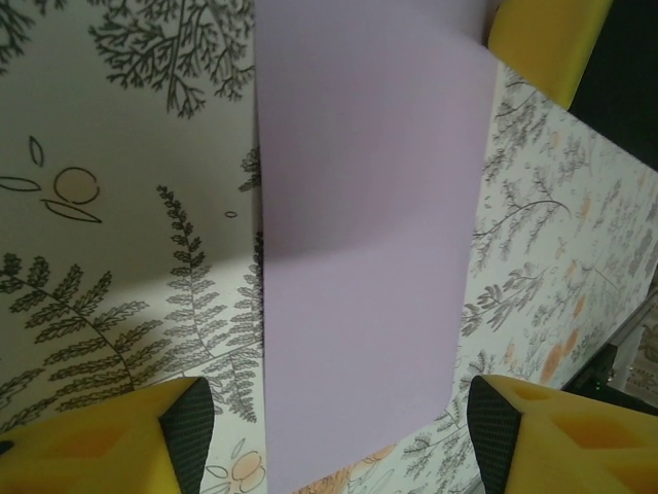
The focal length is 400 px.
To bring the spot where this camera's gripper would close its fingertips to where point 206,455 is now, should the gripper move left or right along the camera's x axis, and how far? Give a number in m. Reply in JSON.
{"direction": "left", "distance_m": 0.031}

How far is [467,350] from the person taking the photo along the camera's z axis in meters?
0.215

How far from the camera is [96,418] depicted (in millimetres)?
72

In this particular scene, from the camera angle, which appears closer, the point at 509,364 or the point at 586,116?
the point at 586,116

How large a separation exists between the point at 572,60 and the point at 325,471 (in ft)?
0.539

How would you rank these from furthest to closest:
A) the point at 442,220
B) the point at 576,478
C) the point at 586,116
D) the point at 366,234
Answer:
the point at 442,220, the point at 366,234, the point at 586,116, the point at 576,478

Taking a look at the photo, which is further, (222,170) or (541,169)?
(541,169)

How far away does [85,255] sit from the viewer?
81mm

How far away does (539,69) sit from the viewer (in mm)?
115

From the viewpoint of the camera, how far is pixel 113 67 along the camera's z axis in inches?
2.95

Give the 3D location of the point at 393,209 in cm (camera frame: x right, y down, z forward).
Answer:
(2.1, -1.3, 14.1)

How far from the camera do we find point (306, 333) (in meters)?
0.130

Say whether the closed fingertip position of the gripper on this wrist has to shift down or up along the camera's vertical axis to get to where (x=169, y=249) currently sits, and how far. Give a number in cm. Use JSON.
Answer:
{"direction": "up", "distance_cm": 3.4}

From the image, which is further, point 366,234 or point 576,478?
point 366,234

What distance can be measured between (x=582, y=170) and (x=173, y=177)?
0.259 meters

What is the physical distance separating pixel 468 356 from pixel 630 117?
0.148 m

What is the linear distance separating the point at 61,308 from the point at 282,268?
0.177 ft

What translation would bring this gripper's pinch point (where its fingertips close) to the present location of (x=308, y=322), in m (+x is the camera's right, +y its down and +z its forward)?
(-0.009, -0.010, 0.035)

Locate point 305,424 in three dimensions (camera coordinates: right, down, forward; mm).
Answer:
(-10, 63, 143)

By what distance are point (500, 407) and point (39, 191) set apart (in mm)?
96

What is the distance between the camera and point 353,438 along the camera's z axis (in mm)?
166

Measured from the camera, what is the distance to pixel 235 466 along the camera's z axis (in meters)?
0.126

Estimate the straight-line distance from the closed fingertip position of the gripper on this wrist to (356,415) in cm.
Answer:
7.7

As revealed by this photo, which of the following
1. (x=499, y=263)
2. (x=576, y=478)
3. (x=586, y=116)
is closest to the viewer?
(x=576, y=478)

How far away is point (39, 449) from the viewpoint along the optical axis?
62 mm

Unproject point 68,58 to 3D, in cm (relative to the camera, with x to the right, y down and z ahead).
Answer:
(-4.7, -3.3, 7.0)

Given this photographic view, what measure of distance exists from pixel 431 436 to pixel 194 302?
172 millimetres
